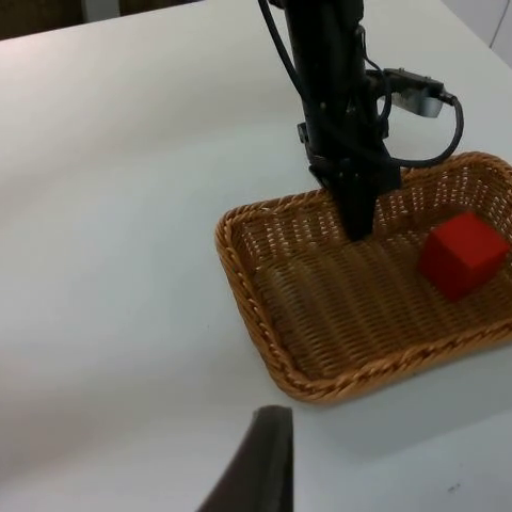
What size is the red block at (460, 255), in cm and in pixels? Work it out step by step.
Physical span ≈ 7.0 cm
Endpoints: (433, 284), (489, 226)
Span in the image = √((489 - 433)² + (284 - 226)²) = 81 px
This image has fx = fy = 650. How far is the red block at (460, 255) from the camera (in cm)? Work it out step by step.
Distance = focal length · physical span / span in the image = 650 · 7.0 / 81 = 56.2 cm
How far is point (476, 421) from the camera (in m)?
0.536
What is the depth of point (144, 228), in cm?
61.5
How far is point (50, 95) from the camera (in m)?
0.707
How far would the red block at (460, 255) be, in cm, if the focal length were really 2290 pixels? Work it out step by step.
Distance = focal length · physical span / span in the image = 2290 · 7.0 / 81 = 197.9 cm
